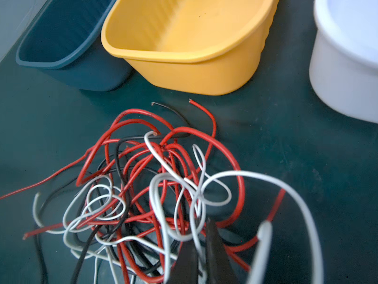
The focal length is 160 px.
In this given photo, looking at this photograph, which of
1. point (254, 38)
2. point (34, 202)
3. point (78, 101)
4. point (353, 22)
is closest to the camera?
point (254, 38)

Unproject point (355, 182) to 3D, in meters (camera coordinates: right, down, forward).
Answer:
(0.115, 0.027, 0.101)

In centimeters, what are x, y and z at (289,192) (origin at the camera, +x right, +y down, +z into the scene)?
(7.6, 3.6, 11.4)

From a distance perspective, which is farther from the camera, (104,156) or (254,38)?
(104,156)

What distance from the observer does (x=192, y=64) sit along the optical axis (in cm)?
11.9

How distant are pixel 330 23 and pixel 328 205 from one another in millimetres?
105

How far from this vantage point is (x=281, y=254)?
106 mm

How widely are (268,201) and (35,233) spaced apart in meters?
0.255

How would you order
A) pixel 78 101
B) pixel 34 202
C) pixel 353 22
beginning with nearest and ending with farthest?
pixel 353 22, pixel 34 202, pixel 78 101

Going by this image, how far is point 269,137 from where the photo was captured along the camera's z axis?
13.3 centimetres

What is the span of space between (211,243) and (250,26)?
11.9 cm

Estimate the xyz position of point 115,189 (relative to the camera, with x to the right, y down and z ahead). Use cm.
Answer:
(-7.5, 4.6, 17.5)

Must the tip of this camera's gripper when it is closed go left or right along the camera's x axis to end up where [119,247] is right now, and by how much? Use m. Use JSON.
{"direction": "left", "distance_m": 0.066}

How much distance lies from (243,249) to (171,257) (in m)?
0.055

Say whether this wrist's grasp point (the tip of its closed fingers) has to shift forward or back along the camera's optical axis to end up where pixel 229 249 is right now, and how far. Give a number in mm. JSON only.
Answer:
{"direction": "forward", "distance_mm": 20}

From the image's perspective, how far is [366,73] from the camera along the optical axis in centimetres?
7.0

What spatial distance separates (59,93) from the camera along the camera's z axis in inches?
11.57

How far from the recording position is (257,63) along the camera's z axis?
0.142 metres

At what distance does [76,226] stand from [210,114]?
16.3cm

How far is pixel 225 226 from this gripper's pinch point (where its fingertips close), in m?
0.036

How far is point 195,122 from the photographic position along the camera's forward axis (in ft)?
0.548

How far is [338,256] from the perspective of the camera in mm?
94

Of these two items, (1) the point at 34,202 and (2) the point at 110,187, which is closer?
(2) the point at 110,187

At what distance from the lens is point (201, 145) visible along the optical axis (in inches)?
6.13

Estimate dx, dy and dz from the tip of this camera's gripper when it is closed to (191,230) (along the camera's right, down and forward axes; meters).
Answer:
(-0.006, -0.005, -0.013)

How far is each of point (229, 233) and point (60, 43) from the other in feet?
1.174

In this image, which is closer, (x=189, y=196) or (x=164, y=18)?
(x=189, y=196)
